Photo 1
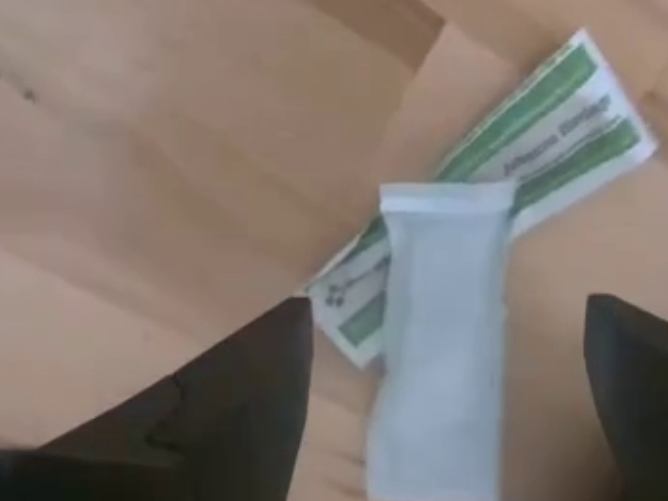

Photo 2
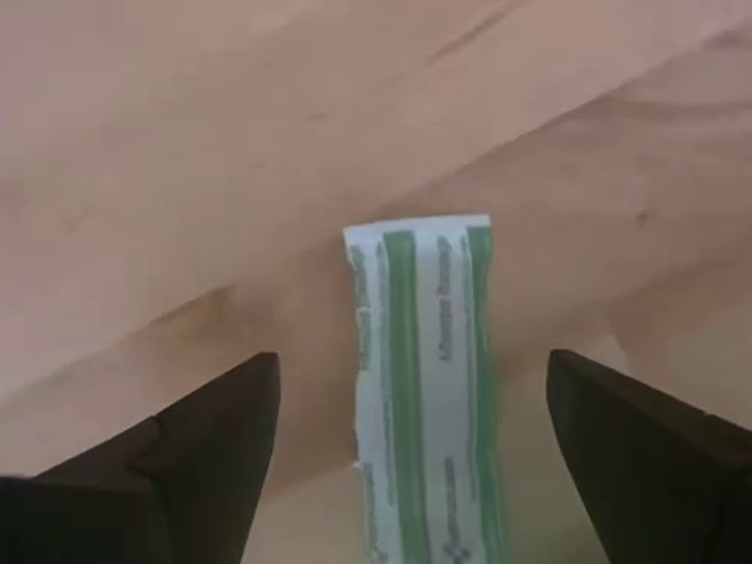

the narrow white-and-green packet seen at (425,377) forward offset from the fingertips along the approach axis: 1 centimeter
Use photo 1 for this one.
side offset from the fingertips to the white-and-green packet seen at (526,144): 2 centimeters to the right
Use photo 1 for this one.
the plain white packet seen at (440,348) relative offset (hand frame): 0 centimeters to the left, then 3 centimeters down, then 4 centimeters forward
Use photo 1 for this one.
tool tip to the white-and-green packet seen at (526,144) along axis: 5 centimeters
